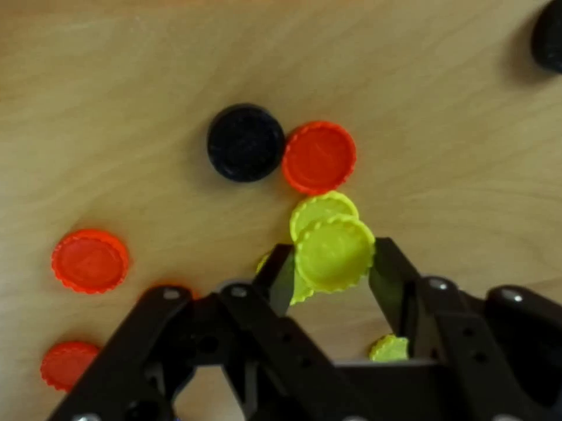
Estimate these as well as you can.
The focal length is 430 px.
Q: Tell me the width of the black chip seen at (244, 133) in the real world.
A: 3.2 cm
